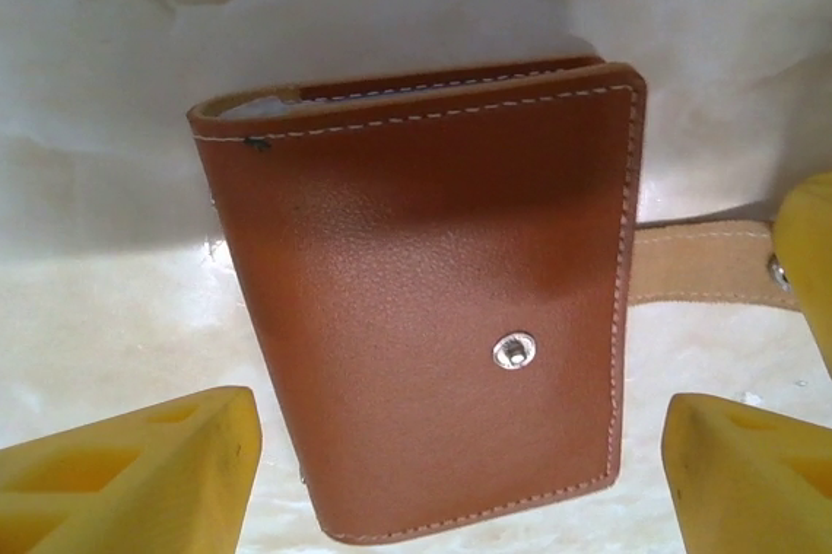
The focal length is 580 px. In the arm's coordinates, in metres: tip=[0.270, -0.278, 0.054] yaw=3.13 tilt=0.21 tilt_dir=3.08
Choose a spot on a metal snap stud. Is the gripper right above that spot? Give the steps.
Metal snap stud: at (513, 352)
Where the gripper would land: (441, 345)
Error right in the picture ~ 0.014 m
Error up in the picture ~ -0.004 m
Picture right, in the arm's axes = (cos(yaw), sin(yaw)) = (cos(3.13), sin(3.13)) = (-1.000, 0.012)
Picture up, in the arm's axes = (-sin(yaw), cos(yaw)) = (-0.012, -1.000)
Move = error right * picture right + error up * picture up = 0.014 * (-1.000, 0.012) + (-0.004) * (-0.012, -1.000) = (-0.014, 0.004) m
Target = tip + move = (0.270, -0.278) + (-0.014, 0.004) = (0.256, -0.274) m
Distance to move = sqrt((-0.014)**2 + 0.004**2) = 0.015 m
Lined up (within 0.02 m)? 0.015 < 0.02, so yes
